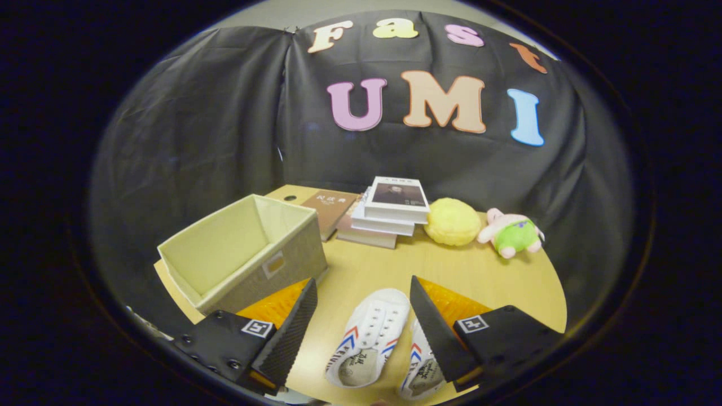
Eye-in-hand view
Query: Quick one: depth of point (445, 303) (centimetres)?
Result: 9.5 cm.
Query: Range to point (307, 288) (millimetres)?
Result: 120 mm.
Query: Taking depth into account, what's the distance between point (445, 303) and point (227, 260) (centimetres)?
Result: 43.1 cm.
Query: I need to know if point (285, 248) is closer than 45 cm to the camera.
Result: Yes.
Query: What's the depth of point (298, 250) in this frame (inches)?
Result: 10.8 in.
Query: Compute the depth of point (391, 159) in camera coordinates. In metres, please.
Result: 0.833 m.
